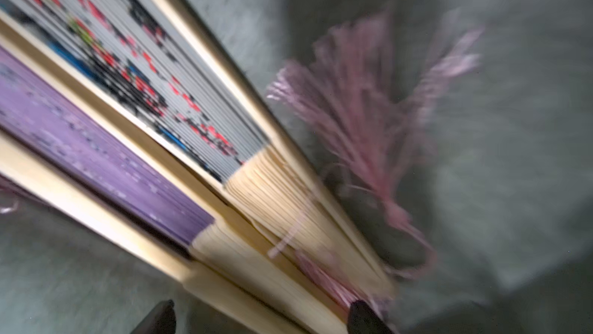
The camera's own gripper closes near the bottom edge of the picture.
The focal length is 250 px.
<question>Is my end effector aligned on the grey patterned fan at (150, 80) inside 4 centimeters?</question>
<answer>no</answer>
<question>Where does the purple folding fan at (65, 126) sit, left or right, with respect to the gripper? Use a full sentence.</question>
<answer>For alignment with the purple folding fan at (65, 126), the direction of travel is left.</answer>
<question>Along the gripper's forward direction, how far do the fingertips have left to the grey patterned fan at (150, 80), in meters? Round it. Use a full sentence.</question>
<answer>Looking down the gripper's axis, the fingertips are behind the grey patterned fan at (150, 80) by 0.03 meters.</answer>
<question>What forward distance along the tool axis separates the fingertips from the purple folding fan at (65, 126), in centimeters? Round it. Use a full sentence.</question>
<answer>Moving straight along its axis, the tool tip reaches the level of the purple folding fan at (65, 126) after 2 centimeters.</answer>
